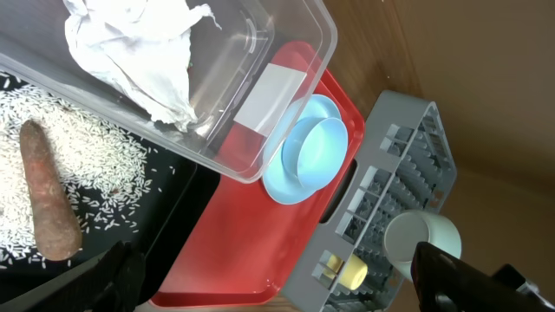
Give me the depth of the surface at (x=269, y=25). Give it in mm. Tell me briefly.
Measured from the camera, the surface at (x=269, y=25) is 335 mm away.
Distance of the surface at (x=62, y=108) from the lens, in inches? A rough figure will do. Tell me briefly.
In this image, the depth of the surface at (x=62, y=108) is roughly 9 in.
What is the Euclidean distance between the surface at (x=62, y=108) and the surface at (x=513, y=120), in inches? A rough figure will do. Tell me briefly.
The 3D distance between the surface at (x=62, y=108) and the surface at (x=513, y=120) comes to 33 in.
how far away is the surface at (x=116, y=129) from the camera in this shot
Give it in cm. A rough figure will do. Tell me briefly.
Seen from the camera, the surface at (x=116, y=129) lies at a depth of 27 cm.
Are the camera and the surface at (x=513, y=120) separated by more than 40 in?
No
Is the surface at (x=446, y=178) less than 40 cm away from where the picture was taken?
No
